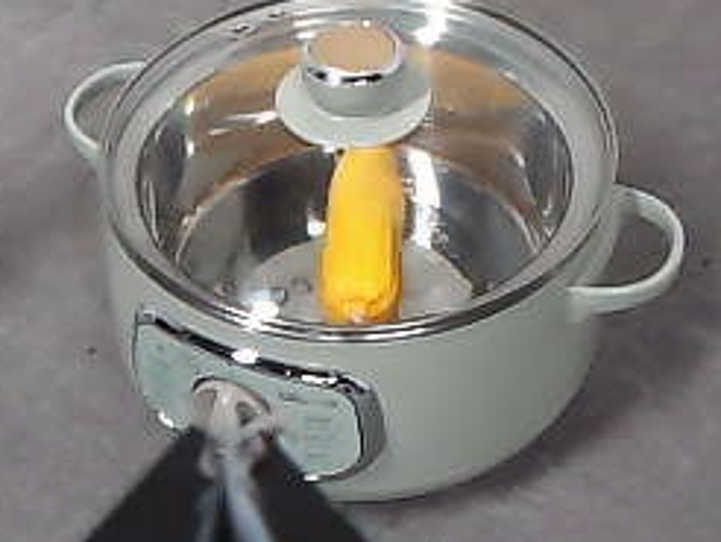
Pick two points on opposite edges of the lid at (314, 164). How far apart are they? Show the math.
Physical size ≈ 23.3 cm
Opposite edges: (106, 164), (614, 164)
Apparent size = 614 - 106 = 508 px
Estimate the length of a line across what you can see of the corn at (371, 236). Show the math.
Physical size ≈ 3.8 cm
Opposite edges: (322, 233), (401, 238)
Apparent size = √((401 - 322)² + (238 - 233)²) = 79 px
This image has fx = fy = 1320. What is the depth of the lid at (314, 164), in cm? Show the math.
Depth = focal length · physical size / apparent size = 1320 · 23.3 / 508 = 60.5 cm
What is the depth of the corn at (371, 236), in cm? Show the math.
Depth = focal length · physical size / apparent size = 1320 · 3.8 / 79 = 63.5 cm
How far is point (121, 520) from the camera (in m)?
0.105
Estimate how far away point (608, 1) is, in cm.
89.5
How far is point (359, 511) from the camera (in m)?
0.632
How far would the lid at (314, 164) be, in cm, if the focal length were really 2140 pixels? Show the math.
Depth = focal length · physical size / apparent size = 2140 · 23.3 / 508 = 98.2 cm
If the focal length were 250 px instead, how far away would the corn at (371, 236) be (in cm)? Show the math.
Depth = focal length · physical size / apparent size = 250 · 3.8 / 79 = 12.0 cm
